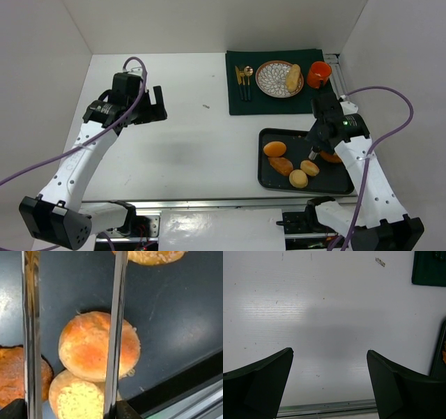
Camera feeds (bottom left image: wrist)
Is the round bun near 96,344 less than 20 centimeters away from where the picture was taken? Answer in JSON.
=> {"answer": false}
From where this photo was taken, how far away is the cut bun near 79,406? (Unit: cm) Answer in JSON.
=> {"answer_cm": 28.8}
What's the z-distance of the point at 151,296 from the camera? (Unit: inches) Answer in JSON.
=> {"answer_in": 12.1}
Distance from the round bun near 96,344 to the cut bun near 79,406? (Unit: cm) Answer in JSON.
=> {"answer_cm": 6.2}
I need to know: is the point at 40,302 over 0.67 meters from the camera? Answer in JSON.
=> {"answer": false}
